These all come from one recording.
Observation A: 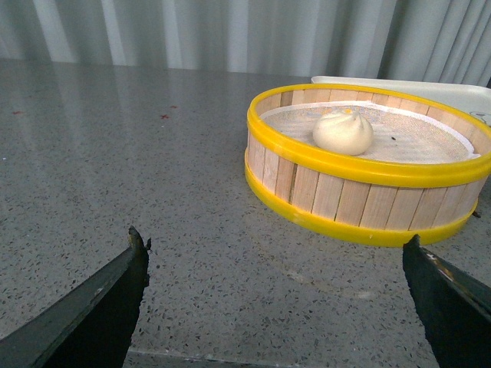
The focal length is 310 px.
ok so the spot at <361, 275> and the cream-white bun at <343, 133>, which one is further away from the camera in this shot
cream-white bun at <343, 133>

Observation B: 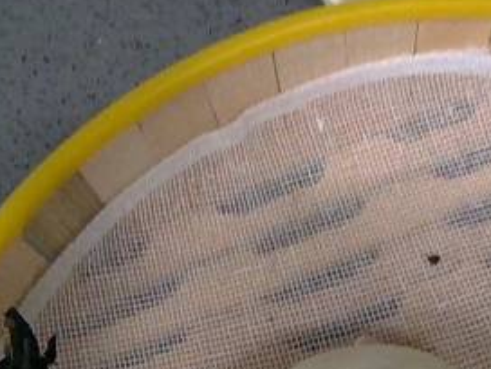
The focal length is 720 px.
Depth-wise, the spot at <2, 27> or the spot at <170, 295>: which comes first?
spot at <170, 295>

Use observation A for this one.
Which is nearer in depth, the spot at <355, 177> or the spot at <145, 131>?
spot at <355, 177>

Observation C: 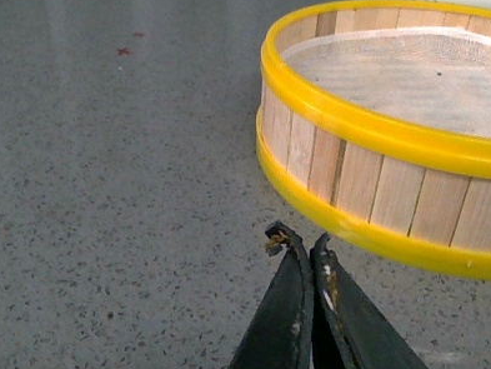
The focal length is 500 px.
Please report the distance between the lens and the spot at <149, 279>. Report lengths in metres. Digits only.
0.211

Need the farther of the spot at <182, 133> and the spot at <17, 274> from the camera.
spot at <182, 133>

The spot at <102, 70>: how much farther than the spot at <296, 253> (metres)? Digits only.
0.303

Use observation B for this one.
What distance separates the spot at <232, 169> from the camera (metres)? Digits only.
0.181

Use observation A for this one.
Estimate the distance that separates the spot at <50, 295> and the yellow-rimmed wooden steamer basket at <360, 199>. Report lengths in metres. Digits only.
0.203

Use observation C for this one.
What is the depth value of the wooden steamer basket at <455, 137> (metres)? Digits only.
0.188

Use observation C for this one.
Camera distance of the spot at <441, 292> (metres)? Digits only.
0.211

